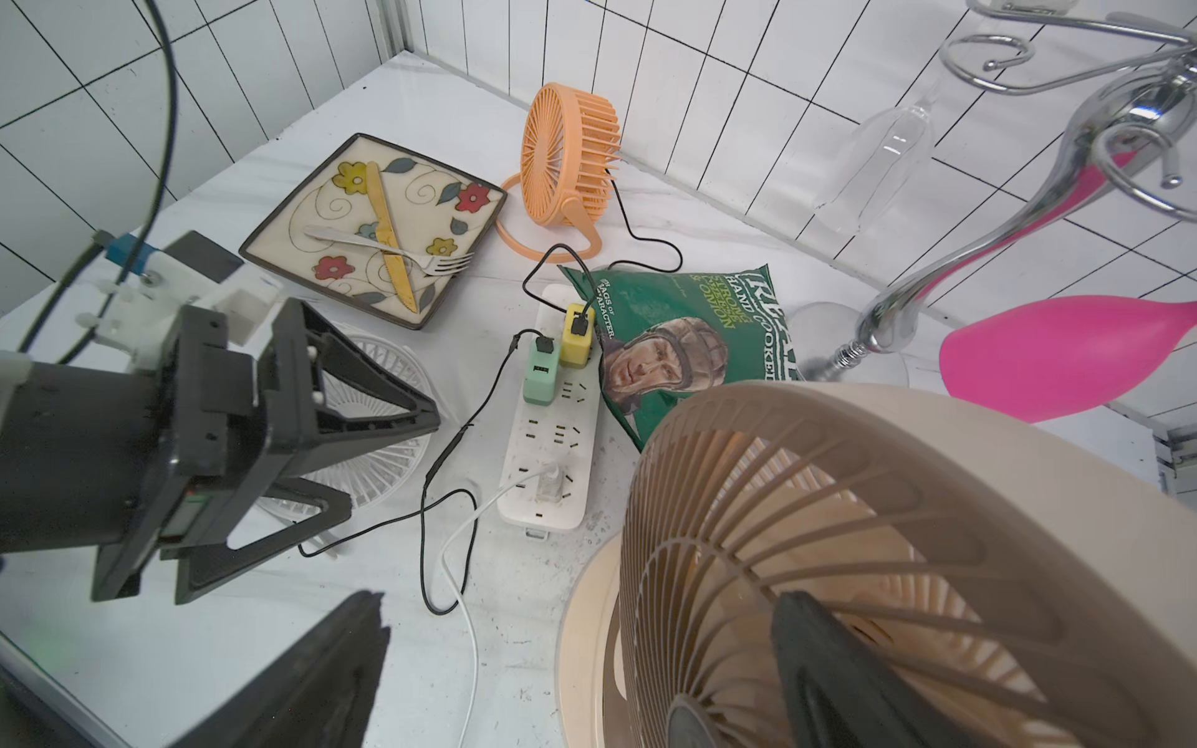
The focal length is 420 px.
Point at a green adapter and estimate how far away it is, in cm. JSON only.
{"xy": [540, 378], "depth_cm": 35.0}
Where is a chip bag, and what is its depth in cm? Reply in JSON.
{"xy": [674, 338], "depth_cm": 36.7}
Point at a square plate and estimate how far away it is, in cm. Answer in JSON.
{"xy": [285, 235], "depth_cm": 44.8}
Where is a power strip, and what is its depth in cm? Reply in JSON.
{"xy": [550, 441], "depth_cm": 37.1}
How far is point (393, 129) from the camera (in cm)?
56.4
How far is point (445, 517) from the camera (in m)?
0.36
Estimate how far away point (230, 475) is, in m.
0.16
